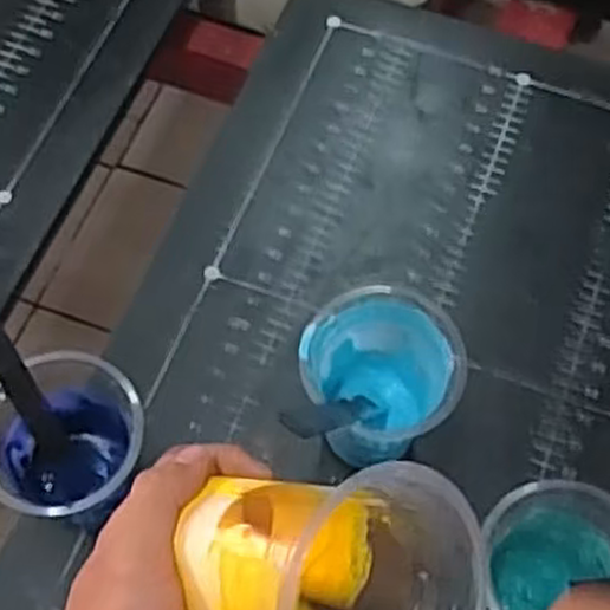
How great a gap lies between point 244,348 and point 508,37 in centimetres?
35.3

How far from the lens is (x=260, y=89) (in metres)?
0.740

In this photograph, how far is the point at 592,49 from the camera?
1855 millimetres

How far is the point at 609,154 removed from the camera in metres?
0.726

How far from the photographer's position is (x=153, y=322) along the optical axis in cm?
65.0

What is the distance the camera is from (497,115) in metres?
0.739

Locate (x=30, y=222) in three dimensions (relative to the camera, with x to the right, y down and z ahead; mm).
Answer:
(-199, -59, 683)

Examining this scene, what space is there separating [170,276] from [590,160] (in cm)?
32.7

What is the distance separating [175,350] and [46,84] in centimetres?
25.1

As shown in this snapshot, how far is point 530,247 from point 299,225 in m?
0.167

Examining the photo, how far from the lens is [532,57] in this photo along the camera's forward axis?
0.763 metres

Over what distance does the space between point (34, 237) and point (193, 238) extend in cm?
11.3

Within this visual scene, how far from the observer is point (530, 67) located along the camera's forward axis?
75.8 cm

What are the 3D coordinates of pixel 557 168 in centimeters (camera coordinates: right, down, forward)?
(18.9, -10.2, 71.7)

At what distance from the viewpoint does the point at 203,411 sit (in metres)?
0.626

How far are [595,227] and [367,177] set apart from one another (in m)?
0.170

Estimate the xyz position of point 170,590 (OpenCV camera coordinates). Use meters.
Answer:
(-0.049, 0.105, 0.343)

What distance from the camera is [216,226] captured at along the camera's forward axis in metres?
0.692
